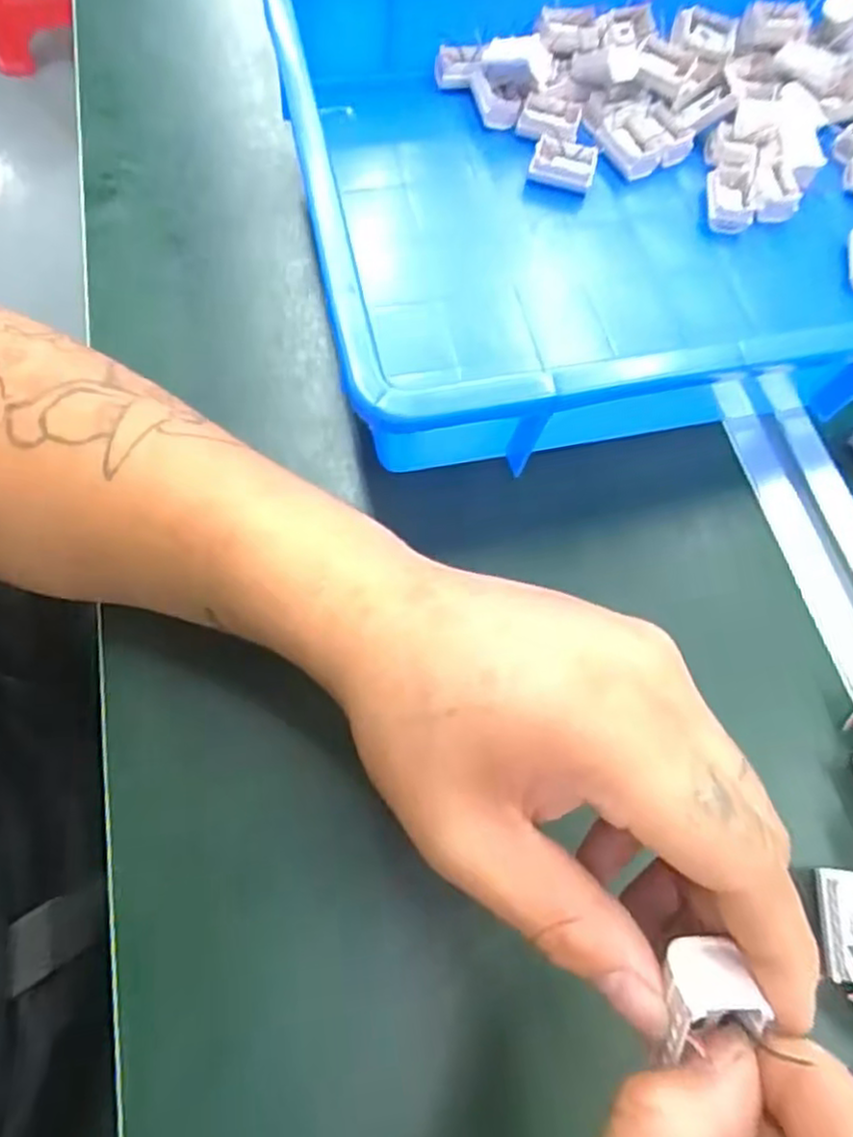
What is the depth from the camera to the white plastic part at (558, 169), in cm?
38.3
